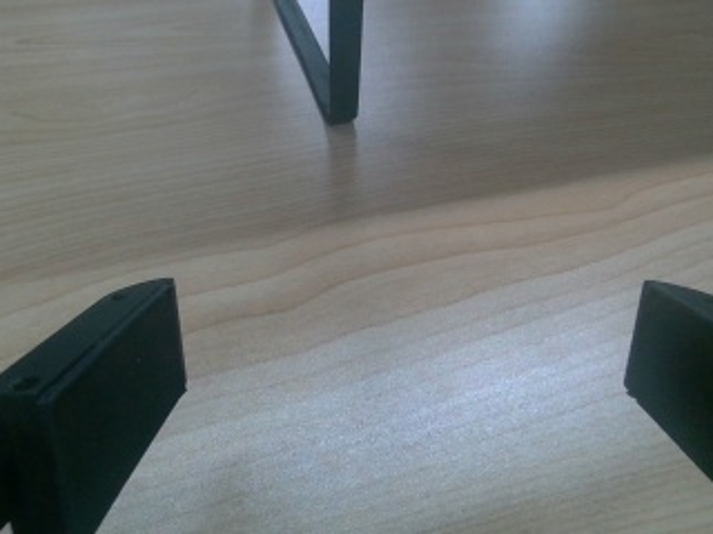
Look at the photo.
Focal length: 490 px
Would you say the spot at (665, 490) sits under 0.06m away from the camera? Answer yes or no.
No.
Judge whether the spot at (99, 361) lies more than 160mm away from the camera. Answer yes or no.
No.
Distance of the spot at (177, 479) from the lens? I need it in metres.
0.124m.
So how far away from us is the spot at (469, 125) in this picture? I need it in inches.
8.5in.
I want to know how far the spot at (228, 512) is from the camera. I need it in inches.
4.7in.
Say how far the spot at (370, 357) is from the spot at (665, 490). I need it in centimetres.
8.7cm.
